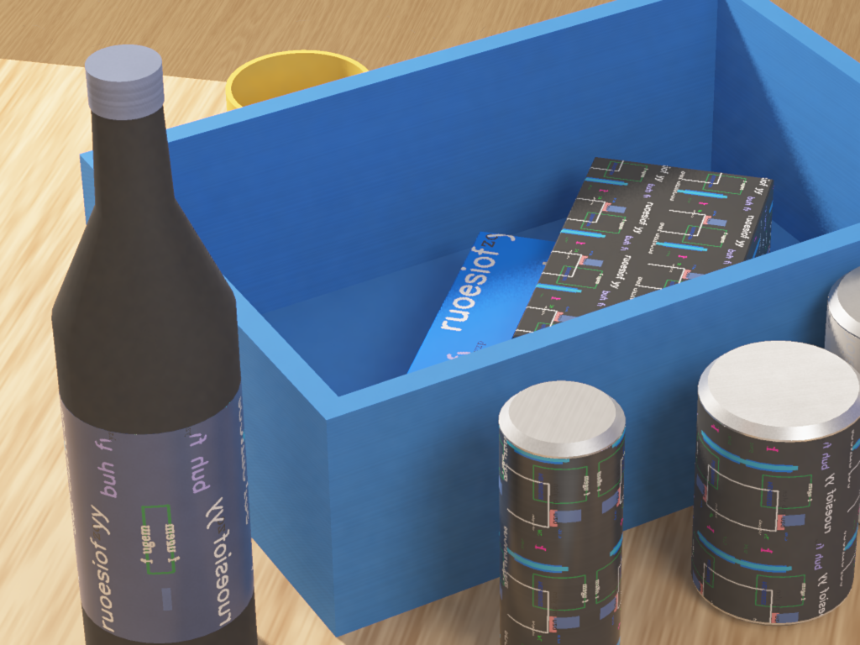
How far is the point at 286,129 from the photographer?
1503 millimetres

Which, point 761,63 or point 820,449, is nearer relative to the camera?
point 820,449

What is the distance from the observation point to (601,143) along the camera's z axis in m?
1.614

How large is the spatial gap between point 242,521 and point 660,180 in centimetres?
37.8

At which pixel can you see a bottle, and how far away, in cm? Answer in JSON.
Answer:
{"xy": [150, 391], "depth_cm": 120.4}

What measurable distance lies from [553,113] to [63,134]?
0.306 meters

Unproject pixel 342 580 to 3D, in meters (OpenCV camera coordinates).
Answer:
(-0.039, 0.114, 1.324)

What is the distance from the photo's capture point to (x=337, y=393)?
1493 mm

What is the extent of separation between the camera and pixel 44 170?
5.525 ft

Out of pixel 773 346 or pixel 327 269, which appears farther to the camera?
pixel 327 269

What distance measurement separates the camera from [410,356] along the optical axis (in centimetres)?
151.9

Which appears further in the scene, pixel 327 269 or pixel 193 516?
pixel 327 269

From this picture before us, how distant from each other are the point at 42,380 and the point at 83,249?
0.322 meters

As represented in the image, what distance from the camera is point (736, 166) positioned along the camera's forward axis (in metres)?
1.638

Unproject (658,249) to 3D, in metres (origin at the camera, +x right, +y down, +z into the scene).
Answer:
(0.114, -0.036, 1.495)

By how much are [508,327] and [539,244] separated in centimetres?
7.7

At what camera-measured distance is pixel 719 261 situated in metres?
1.485

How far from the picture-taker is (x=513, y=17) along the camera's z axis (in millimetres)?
3538
